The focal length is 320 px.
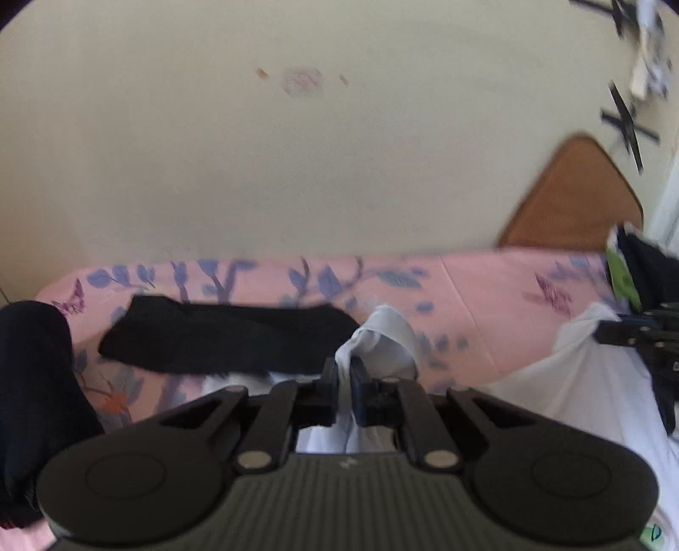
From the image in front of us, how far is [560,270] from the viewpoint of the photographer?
1.153ft

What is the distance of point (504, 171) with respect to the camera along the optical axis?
0.322 meters

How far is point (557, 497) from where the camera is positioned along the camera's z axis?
3.8 cm

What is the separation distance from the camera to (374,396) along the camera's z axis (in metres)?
0.099

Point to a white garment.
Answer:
(378,334)

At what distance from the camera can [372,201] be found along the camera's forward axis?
1.052 ft

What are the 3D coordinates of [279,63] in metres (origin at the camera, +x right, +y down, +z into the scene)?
(-0.058, -0.191, 0.214)

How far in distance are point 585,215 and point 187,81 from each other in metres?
0.525

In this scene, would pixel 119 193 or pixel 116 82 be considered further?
pixel 119 193

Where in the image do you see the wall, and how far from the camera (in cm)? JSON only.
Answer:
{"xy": [297, 147], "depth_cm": 27.0}

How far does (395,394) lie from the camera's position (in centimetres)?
9.6

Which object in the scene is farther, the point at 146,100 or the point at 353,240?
the point at 353,240

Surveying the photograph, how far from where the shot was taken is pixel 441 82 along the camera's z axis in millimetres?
248

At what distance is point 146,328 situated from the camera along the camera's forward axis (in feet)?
0.808

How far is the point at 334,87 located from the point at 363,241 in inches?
6.69

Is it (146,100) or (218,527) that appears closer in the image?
(218,527)

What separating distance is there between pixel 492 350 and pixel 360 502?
246 mm

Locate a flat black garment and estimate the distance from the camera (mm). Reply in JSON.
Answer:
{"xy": [220, 339], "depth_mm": 247}

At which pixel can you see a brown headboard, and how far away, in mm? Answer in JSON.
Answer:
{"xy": [582, 195], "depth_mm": 343}

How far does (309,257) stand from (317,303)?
72mm

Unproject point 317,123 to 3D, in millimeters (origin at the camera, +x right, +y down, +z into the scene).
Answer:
(-27, -148, 258)

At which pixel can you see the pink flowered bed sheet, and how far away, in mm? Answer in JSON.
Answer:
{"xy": [487, 296], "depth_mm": 313}
